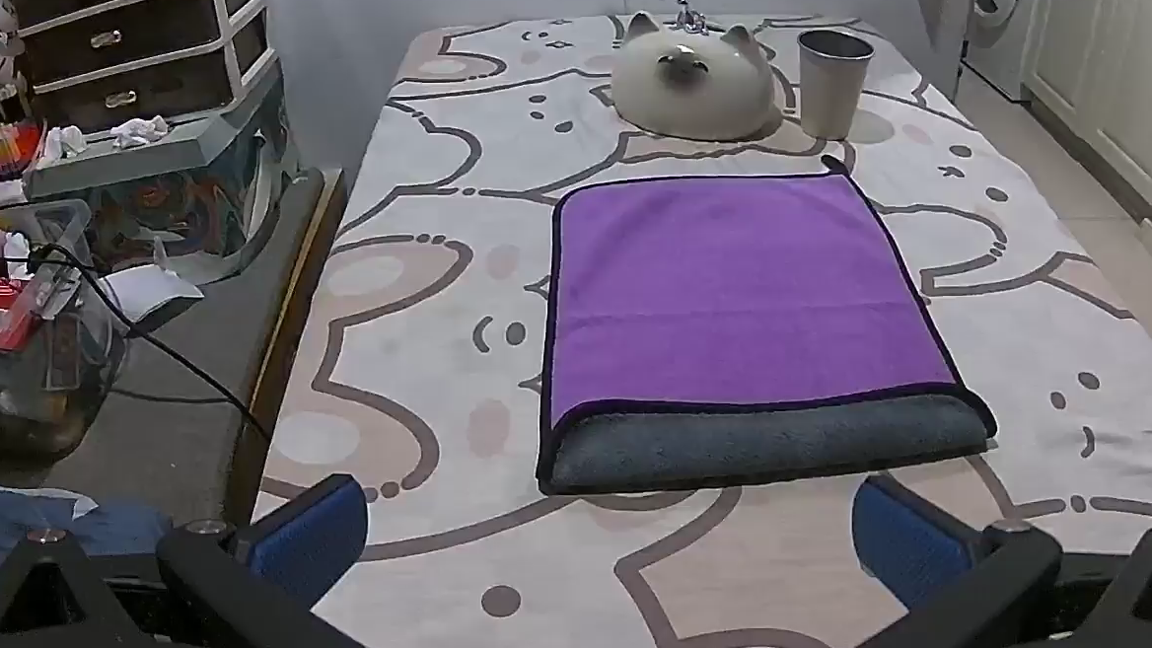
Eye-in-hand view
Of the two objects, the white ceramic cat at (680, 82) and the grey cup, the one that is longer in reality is the white ceramic cat.
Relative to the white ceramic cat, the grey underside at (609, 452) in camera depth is closer.
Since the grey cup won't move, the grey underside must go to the right in the image to meet it.
